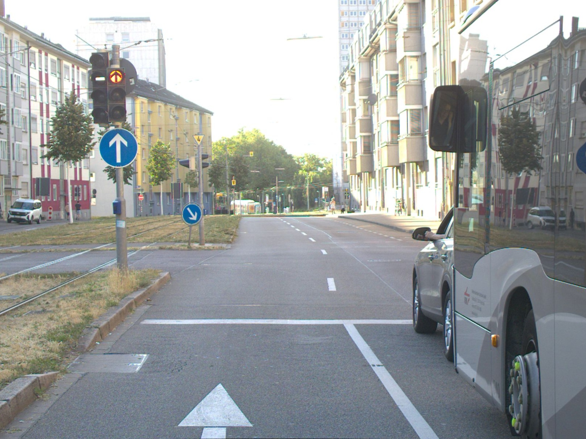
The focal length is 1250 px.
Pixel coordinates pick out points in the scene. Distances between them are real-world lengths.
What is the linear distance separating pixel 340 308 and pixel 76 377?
7174 millimetres

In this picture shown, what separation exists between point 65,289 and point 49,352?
8.05m

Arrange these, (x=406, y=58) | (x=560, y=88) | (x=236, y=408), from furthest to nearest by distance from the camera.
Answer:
(x=406, y=58) > (x=236, y=408) > (x=560, y=88)

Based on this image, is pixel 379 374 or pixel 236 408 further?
pixel 379 374

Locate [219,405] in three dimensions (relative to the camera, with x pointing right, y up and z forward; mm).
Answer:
(-548, -1383, 9371)

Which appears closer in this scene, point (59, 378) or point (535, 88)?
point (535, 88)

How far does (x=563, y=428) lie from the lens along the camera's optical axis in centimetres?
597

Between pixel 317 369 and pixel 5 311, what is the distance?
6799 mm

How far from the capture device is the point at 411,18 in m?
68.2

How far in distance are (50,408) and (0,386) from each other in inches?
23.8

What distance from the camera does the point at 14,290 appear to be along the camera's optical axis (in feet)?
68.4

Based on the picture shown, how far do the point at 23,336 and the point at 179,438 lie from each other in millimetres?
5791

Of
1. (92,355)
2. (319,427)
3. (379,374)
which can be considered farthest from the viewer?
(92,355)

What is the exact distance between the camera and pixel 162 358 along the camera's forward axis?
1237 cm

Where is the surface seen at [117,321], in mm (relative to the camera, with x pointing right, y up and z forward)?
(-2026, -1173, 14476)

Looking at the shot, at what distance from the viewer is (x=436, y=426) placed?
8.65 m

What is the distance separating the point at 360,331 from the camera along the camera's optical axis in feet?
48.2

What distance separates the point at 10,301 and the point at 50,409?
30.9 ft

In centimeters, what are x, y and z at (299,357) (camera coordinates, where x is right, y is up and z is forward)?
(6, -134, 1226)

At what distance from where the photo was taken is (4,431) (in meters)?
7.99

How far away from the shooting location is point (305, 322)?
15572 millimetres

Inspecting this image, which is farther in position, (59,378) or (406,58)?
(406,58)

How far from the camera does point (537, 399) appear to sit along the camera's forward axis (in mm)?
6548
